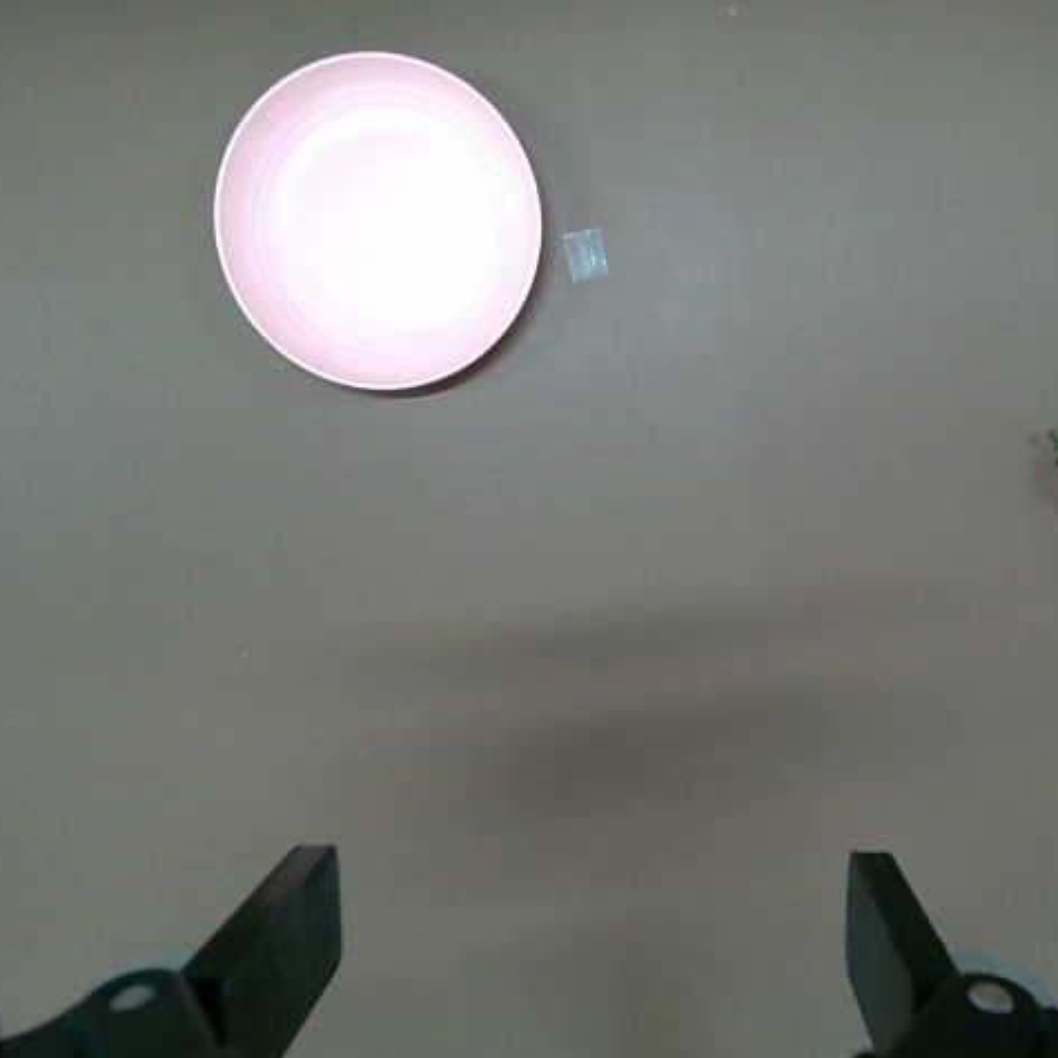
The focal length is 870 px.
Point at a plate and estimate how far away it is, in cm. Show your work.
Pixel: (379, 197)
Edges: (377, 54), (377, 388)
Size in the image = 388 - 54 = 334 px
Real size ≈ 19.7 cm
Distance from the camera = focal length * real size / size in the image = 870 * 19.7 / 334 = 51.3 cm
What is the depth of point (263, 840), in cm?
59.7
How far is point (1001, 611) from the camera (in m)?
0.582
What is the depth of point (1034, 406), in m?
0.565
